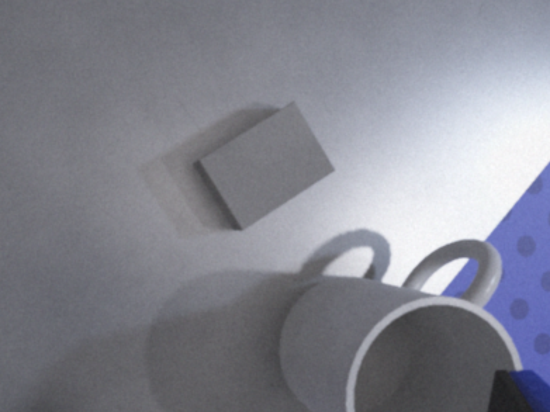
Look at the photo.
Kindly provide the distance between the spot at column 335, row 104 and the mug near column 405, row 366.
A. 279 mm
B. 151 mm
B
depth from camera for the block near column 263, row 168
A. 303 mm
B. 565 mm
A
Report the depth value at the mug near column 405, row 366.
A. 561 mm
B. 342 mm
B
